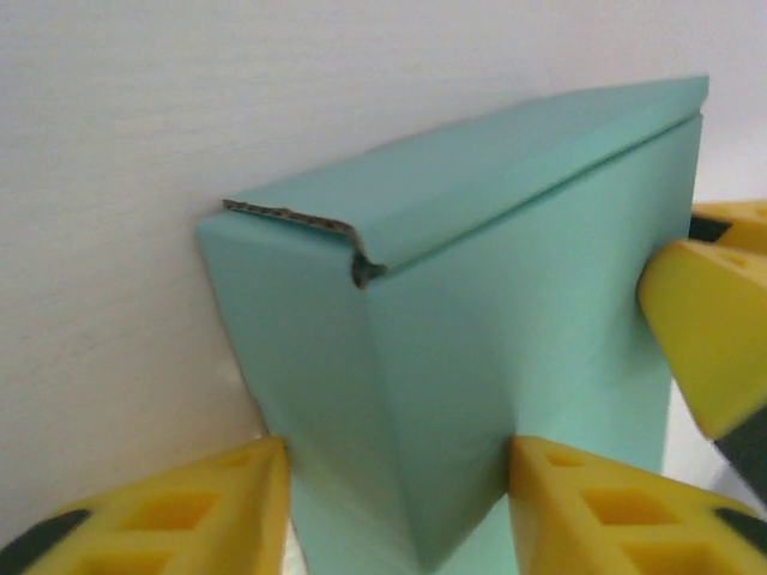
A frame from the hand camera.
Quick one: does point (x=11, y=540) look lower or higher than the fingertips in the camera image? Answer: Lower.
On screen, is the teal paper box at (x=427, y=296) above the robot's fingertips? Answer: Yes.
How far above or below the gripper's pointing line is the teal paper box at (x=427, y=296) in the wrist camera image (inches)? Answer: Up: 1.7 in.
